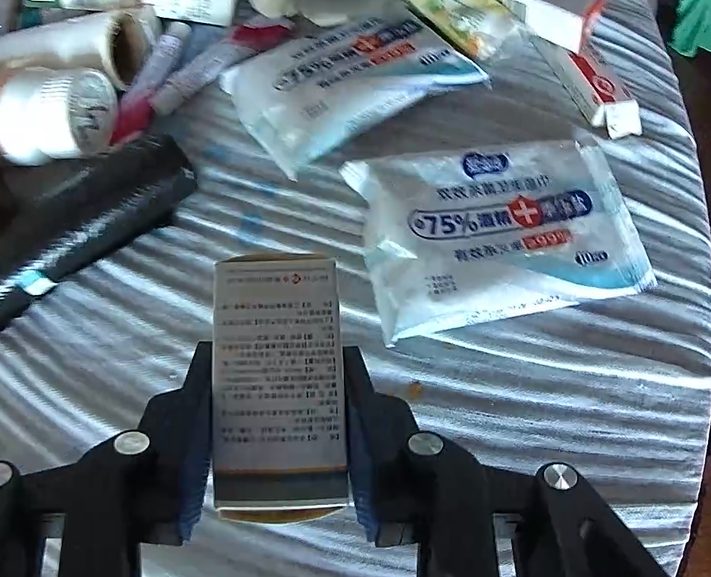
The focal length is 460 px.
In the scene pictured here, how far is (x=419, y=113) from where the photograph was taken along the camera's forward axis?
20.1cm

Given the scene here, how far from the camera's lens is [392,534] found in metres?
0.068

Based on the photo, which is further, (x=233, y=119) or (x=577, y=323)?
(x=233, y=119)

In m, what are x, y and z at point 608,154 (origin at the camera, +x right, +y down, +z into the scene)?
(0.129, -0.061, 0.197)

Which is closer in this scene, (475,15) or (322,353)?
(322,353)

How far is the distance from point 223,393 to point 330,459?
0.028 meters

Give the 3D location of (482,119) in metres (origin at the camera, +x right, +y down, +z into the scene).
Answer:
(0.062, -0.077, 0.200)

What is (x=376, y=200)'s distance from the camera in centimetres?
17.2

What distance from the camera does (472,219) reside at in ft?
0.559

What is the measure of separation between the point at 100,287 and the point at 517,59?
239 millimetres

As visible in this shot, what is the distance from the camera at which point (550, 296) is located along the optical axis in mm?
165

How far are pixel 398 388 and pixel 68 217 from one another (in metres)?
0.145

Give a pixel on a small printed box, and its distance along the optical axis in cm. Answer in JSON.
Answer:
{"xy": [278, 371], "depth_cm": 10.0}

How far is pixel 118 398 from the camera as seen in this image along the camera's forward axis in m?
0.155

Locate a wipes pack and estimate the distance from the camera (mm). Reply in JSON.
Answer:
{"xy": [498, 245], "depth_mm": 167}

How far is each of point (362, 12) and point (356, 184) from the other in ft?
0.259

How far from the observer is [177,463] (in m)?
0.072

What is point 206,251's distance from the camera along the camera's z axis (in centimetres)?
17.8

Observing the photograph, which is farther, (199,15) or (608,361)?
(199,15)

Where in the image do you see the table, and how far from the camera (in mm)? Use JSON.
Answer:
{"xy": [498, 408], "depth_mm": 157}
